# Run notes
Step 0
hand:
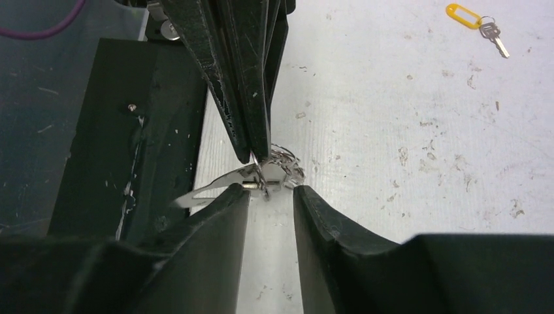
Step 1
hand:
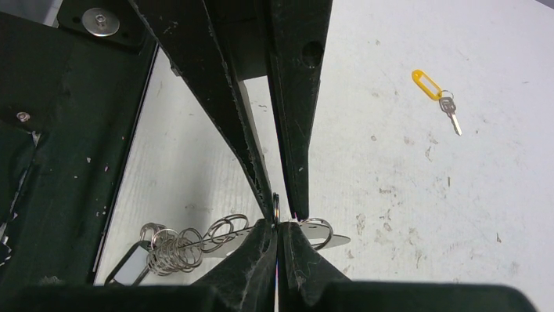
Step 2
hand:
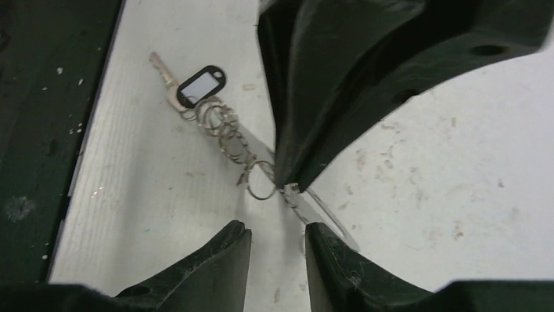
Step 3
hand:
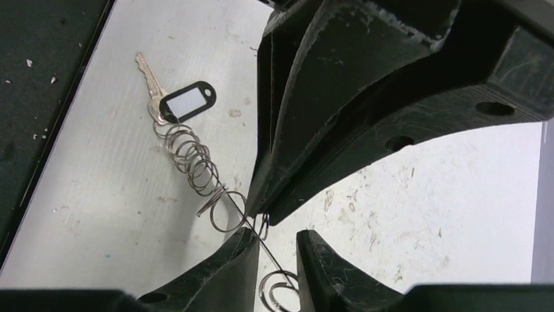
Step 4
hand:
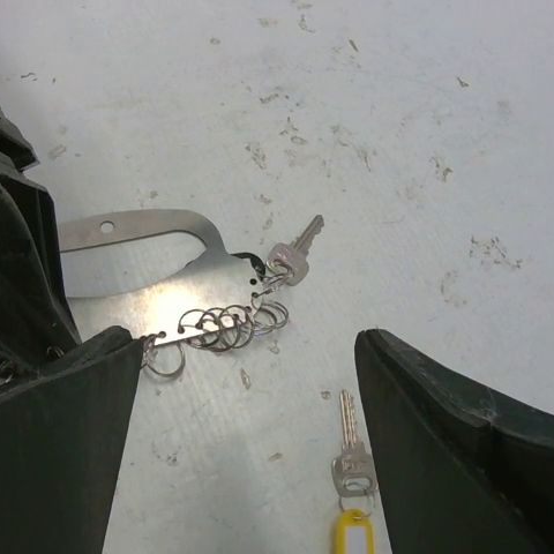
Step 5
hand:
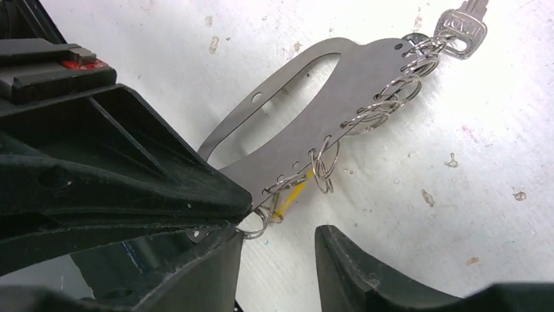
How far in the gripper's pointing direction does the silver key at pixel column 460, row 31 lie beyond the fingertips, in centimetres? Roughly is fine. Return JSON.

{"value_cm": 9}

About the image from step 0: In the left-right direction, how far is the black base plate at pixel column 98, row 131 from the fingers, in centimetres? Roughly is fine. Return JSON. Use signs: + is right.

{"right_cm": -19}

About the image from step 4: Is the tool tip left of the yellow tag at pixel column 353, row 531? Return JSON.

{"value": true}

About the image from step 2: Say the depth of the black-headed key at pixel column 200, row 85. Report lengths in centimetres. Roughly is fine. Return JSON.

{"value_cm": 28}

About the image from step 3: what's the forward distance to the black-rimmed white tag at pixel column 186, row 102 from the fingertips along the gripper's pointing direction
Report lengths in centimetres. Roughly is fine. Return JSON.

{"value_cm": 13}

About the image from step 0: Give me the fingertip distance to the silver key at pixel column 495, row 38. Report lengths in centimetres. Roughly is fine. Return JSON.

{"value_cm": 40}

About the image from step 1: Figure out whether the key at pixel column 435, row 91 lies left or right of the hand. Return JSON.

{"value": "right"}

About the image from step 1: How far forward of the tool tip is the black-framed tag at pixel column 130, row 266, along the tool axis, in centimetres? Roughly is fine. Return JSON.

{"value_cm": 4}

